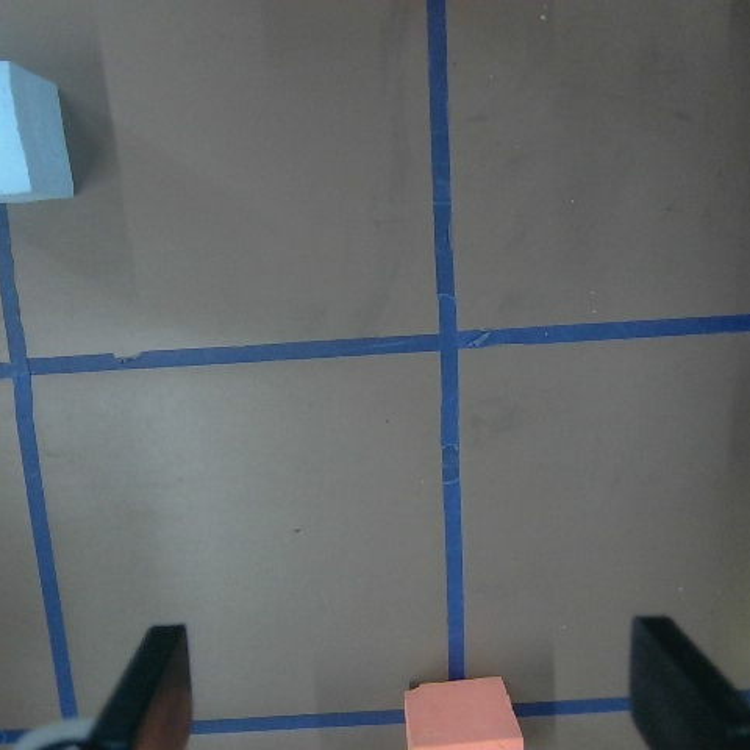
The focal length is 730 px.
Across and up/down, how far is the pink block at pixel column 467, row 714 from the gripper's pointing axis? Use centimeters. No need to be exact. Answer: 5 centimeters to the right, then 17 centimeters down
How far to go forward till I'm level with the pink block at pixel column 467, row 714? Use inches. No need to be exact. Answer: roughly 10 inches
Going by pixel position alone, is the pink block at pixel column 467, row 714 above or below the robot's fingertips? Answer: below
